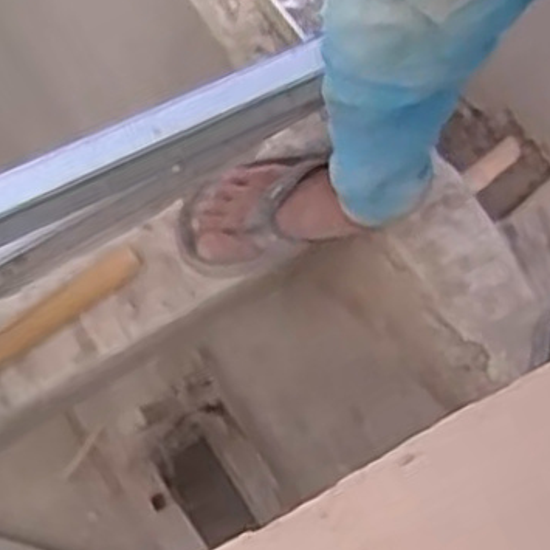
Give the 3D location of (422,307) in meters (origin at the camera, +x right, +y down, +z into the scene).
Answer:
(0.156, 0.035, 1.175)

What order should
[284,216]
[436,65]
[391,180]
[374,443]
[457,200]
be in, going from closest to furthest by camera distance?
[436,65], [391,180], [284,216], [457,200], [374,443]

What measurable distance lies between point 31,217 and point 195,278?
29.3 cm

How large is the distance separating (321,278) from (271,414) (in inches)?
22.86

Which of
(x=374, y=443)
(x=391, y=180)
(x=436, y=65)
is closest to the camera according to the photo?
(x=436, y=65)

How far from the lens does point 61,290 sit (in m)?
1.086

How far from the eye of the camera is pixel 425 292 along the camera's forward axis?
116.9 cm

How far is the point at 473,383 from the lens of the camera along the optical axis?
119.5 cm

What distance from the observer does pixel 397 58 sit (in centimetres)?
70.5

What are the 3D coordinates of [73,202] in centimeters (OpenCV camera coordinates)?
(-16.7, -6.0, 89.2)

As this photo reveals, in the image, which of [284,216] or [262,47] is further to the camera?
[262,47]

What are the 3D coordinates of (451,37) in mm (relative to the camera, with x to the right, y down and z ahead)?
(110, -149, 693)

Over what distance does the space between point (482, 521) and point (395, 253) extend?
28.13 inches

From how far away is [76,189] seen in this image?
0.876 metres

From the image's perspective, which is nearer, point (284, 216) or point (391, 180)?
point (391, 180)

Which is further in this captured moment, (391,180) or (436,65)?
(391,180)

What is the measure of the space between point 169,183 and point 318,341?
50.5cm

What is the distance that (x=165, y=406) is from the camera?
7.101ft

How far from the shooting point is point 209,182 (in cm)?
114.5

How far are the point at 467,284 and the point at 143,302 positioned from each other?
34.3cm

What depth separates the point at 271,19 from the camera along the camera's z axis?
122.4cm

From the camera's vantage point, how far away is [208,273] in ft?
3.698

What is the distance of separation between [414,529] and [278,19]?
83.3 cm
